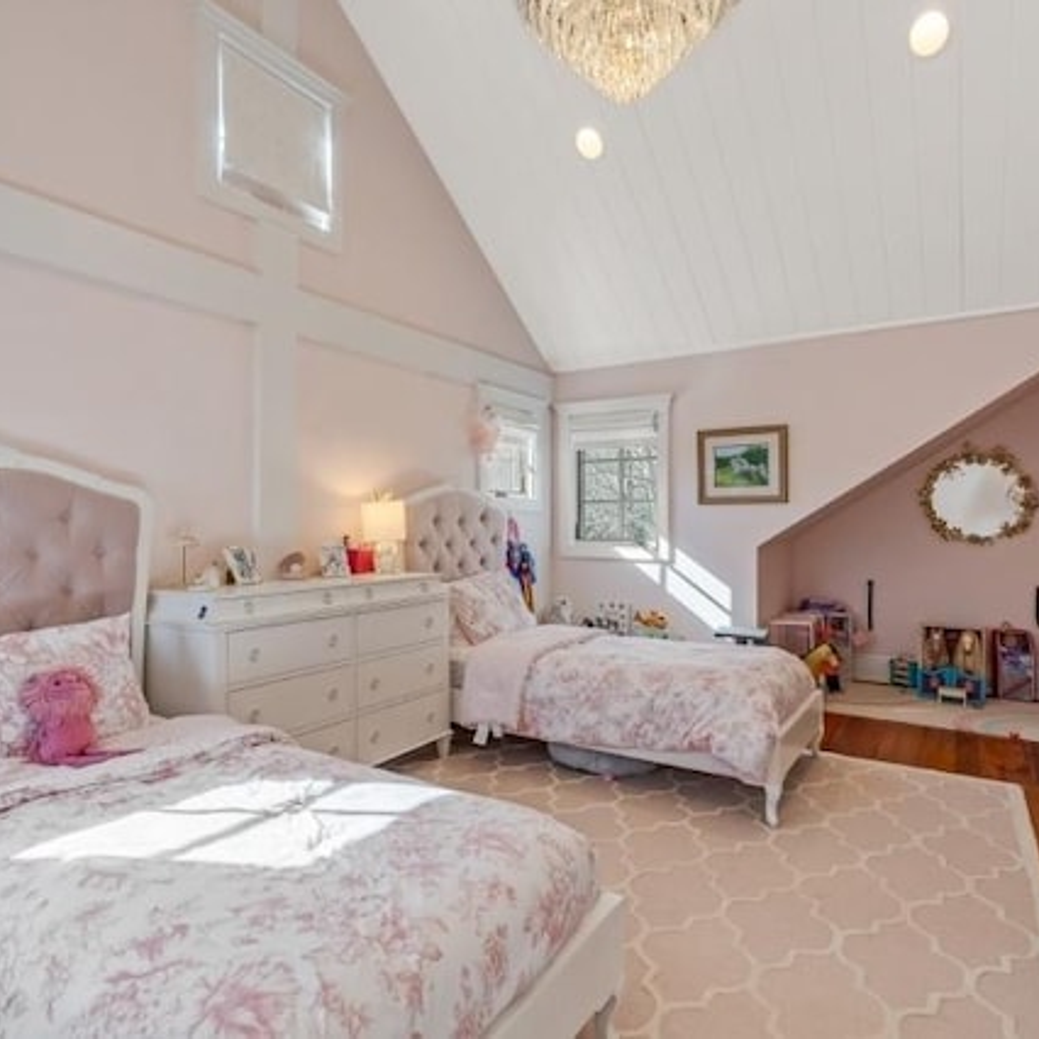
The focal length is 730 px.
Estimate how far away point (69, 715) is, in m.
2.09
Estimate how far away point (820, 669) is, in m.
4.74
